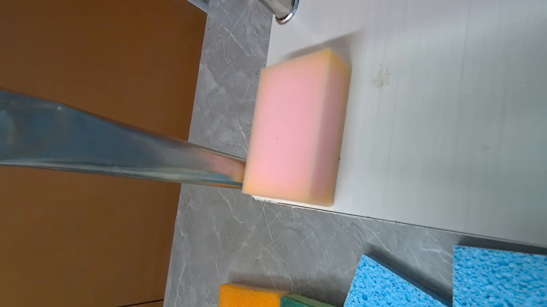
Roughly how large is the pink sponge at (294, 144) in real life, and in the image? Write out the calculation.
Real size ≈ 9.9 cm
Opposite edges: (287, 200), (308, 54)
Size in pixels = √((308 - 287)² + (200 - 54)²) = 148 px
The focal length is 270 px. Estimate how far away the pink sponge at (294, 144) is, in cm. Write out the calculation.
Depth = focal length · real size / size in pixels = 270 · 9.9 / 148 = 18.1 cm
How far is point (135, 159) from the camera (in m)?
0.170
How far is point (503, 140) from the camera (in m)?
0.135
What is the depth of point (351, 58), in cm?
20.4
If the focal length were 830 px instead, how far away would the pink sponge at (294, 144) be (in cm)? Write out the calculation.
Depth = focal length · real size / size in pixels = 830 · 9.9 / 148 = 55.5 cm
